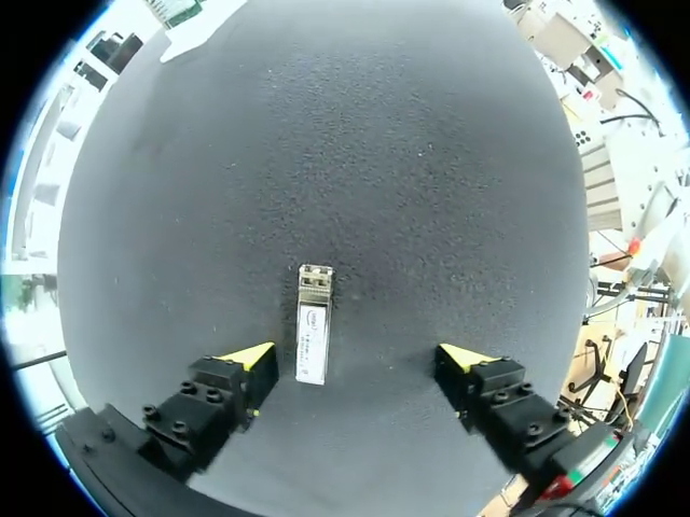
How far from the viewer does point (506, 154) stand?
0.101 m

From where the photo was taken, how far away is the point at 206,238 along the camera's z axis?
0.099 m

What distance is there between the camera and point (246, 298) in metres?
0.098

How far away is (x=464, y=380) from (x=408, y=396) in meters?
0.035

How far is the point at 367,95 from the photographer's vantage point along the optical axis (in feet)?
0.334

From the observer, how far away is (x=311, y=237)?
9.9cm

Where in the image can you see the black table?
[356,140]

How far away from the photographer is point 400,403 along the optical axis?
96 mm

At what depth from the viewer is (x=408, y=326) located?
9.7 cm

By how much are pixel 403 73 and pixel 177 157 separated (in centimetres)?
15.4

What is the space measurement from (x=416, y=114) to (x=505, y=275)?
3.84 inches

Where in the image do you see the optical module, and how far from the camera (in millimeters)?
[312, 325], 92 millimeters

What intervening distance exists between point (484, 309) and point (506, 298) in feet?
0.049

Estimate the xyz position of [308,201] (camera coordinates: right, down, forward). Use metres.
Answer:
(-0.021, -0.028, 0.100)

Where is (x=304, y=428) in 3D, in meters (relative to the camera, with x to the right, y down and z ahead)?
(-0.027, 0.087, 0.095)

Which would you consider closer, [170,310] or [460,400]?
[460,400]

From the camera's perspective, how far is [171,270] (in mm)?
98

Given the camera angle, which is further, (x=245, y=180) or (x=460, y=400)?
(x=245, y=180)

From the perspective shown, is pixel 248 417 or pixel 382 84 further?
pixel 382 84
